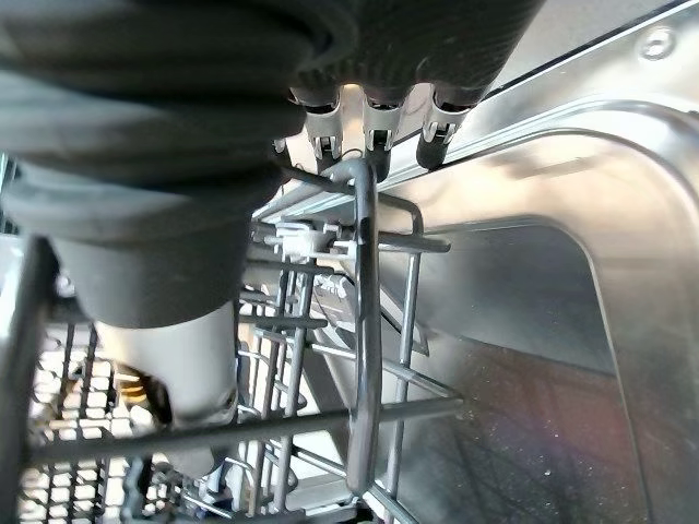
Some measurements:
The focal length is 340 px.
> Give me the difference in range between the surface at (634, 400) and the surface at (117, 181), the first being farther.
Approximately 70 millimeters.
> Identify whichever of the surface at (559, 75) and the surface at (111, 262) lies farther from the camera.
The surface at (559, 75).
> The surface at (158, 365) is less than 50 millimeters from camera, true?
No.
